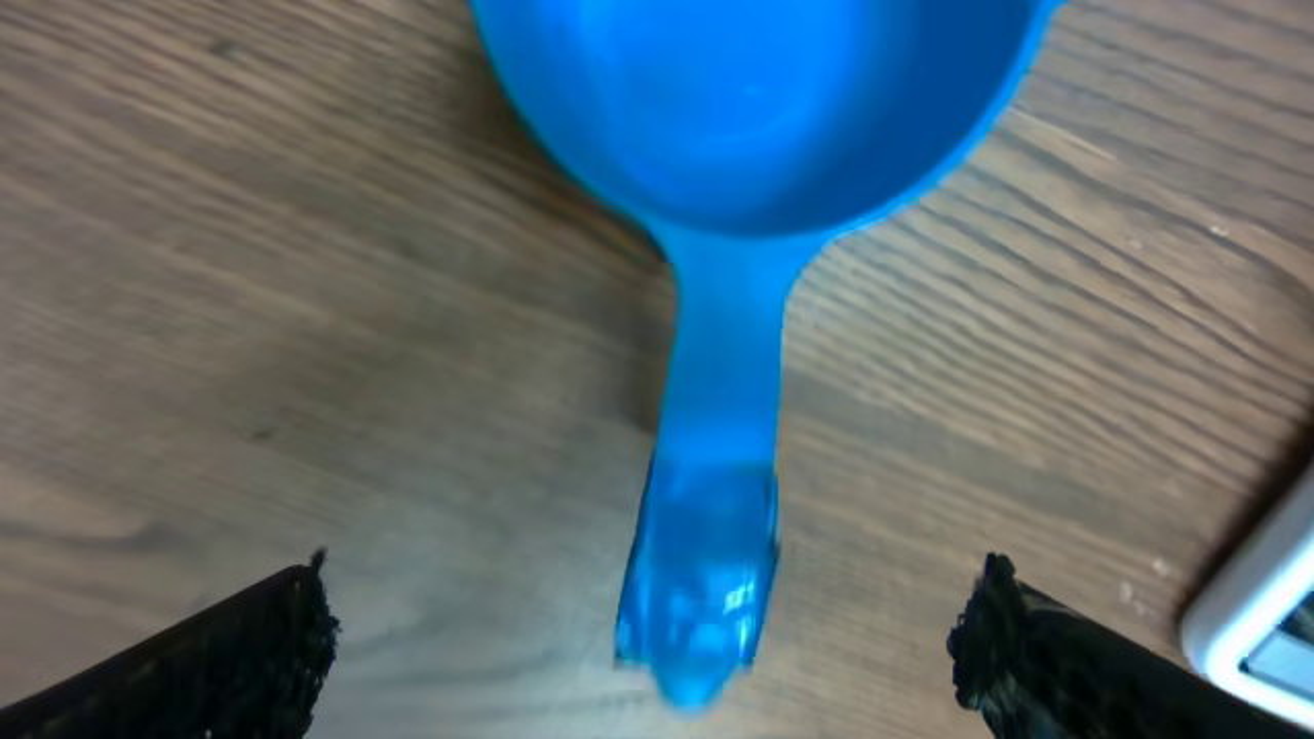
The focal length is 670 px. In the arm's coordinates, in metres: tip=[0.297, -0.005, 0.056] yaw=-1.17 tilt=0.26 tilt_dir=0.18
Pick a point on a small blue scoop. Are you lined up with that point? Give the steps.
Small blue scoop: pixel (731, 245)
Going straight down, the gripper lands at: (647, 544)
Error right in the picture ~ 0.013 m
Error up in the picture ~ 0.051 m
Picture right, in the arm's axes = (cos(yaw), sin(yaw)) = (cos(-1.17), sin(-1.17)) = (0.390, -0.921)
Picture up, in the arm's axes = (-sin(yaw), cos(yaw)) = (0.921, 0.390)
Move = error right * picture right + error up * picture up = 0.013 * (0.390, -0.921) + 0.051 * (0.921, 0.390) = (0.052, 0.008) m
New position = tip + move = (0.297, -0.005) + (0.052, 0.008) = (0.349, 0.003) m
Distance to move = sqrt(0.052**2 + 0.008**2) = 0.053 m
Lined up (within 0.02 m)? 0.053 >= 0.02, so no
